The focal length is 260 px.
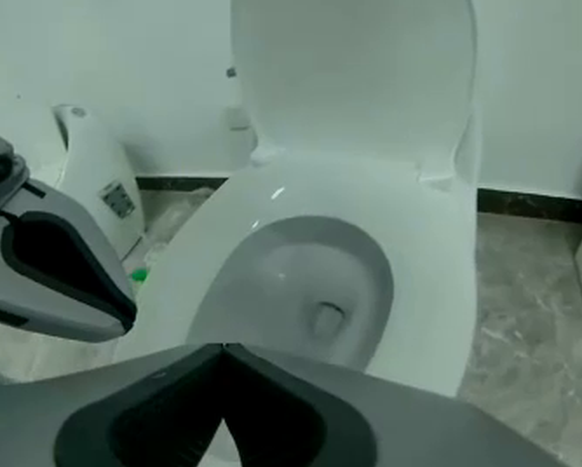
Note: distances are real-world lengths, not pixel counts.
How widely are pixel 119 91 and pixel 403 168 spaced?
108.8 cm

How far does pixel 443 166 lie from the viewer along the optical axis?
1.165 ft

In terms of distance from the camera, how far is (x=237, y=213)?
384 mm

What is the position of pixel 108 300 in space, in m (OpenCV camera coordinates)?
(-0.107, 0.043, 0.132)

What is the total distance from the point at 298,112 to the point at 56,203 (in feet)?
1.17

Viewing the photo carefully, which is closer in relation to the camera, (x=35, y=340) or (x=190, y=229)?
(x=190, y=229)

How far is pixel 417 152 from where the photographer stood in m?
0.36

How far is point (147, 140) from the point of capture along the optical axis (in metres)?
1.02

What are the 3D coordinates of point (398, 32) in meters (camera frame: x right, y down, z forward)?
(0.149, -0.249, 0.283)

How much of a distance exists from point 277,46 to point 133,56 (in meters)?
0.75

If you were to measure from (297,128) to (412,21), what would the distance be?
0.726 ft

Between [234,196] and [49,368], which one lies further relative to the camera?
[49,368]

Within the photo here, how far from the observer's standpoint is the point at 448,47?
267 mm

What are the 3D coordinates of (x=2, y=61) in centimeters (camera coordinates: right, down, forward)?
(-150.7, -93.9, 70.5)

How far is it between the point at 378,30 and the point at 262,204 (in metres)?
0.29

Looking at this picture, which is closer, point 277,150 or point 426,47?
point 426,47

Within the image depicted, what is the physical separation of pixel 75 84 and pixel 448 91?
1399 millimetres

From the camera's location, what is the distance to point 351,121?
37.4 centimetres

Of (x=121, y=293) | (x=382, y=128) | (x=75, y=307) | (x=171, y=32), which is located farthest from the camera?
(x=171, y=32)

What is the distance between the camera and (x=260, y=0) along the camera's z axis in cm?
30.2

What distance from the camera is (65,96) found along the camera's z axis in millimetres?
908

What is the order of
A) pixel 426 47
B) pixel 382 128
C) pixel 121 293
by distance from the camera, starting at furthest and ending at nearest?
pixel 382 128 > pixel 426 47 > pixel 121 293

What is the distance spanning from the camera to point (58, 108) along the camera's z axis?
0.64 m
